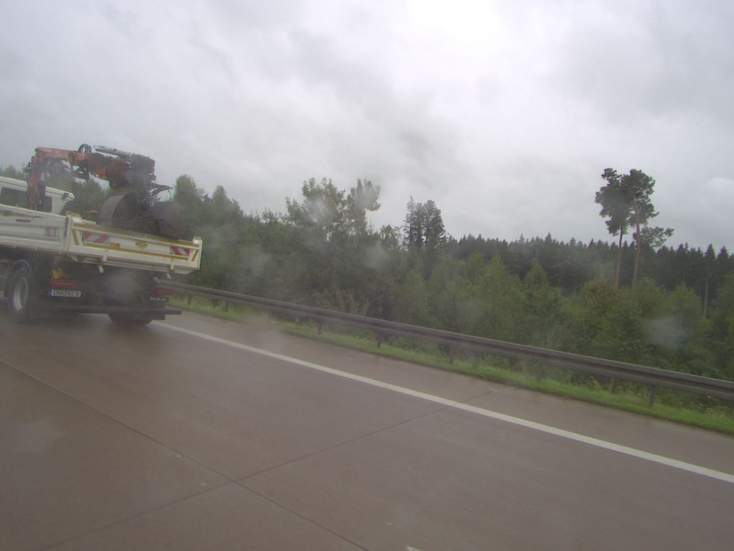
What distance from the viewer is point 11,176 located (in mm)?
10264

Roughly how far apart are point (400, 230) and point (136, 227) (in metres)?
27.2

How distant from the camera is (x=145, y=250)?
7631 millimetres

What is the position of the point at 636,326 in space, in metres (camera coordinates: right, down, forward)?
(15.69, 2.83, 25.78)

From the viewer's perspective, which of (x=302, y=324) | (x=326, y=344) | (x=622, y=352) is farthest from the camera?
(x=622, y=352)

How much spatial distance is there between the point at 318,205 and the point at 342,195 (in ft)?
6.63

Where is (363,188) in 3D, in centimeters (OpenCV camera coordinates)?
(-23, -640, 3489)

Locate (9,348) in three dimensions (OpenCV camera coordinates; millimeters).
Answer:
(-4871, 962, 6309)

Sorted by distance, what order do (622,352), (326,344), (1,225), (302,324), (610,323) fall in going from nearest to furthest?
(1,225) < (326,344) < (302,324) < (622,352) < (610,323)

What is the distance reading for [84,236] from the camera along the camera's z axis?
727 cm

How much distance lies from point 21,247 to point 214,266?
342 cm

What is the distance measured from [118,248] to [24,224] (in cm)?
268

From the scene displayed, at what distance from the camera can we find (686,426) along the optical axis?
23.8 feet

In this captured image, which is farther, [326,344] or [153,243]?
[326,344]

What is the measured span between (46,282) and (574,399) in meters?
9.08

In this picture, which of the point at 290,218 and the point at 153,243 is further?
the point at 290,218

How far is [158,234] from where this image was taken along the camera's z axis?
7.77m

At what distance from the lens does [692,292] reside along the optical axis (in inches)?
2012

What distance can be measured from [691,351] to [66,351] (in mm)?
46542

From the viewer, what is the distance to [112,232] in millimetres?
7104

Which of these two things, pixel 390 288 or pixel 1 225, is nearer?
pixel 1 225

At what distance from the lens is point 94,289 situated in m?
7.54

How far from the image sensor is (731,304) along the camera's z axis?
125 ft
